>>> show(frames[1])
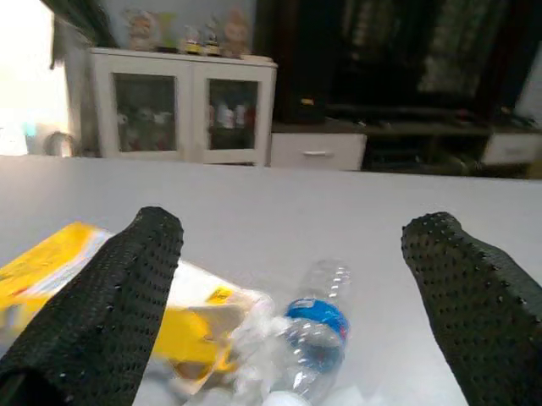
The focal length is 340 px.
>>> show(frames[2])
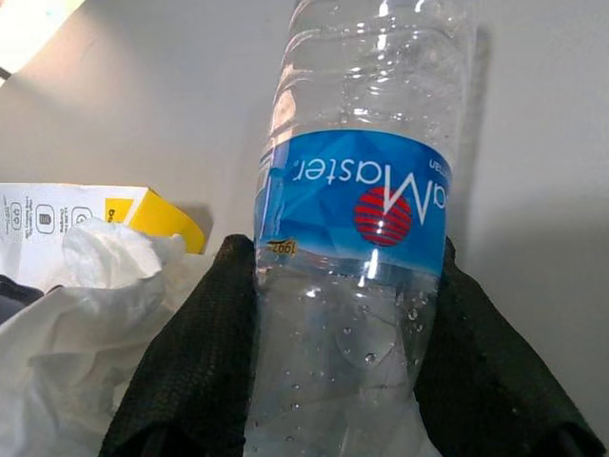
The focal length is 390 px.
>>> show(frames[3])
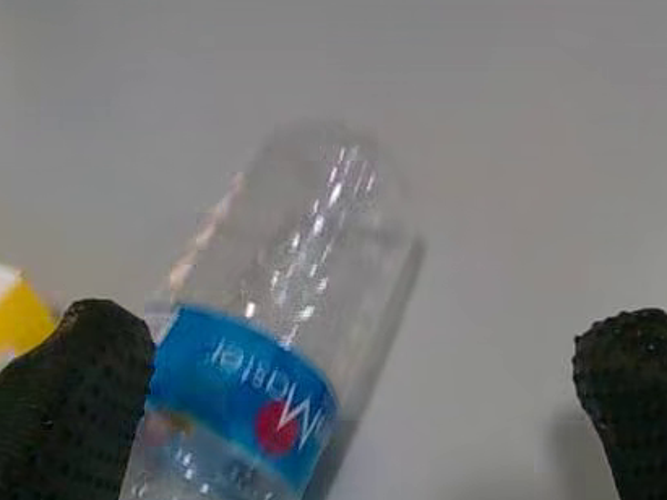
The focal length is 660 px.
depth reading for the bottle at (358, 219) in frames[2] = 0.070 metres
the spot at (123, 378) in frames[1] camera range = 0.065 metres
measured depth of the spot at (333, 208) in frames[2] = 0.071 metres
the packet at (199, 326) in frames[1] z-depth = 0.224 metres
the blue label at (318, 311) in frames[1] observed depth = 0.267 metres
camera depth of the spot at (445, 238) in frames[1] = 0.085 metres
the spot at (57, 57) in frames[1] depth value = 1.318 metres
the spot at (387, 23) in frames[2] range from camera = 0.089 metres
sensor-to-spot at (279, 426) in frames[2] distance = 0.073 metres
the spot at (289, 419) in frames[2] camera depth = 0.073 metres
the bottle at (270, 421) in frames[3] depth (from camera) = 0.126 metres
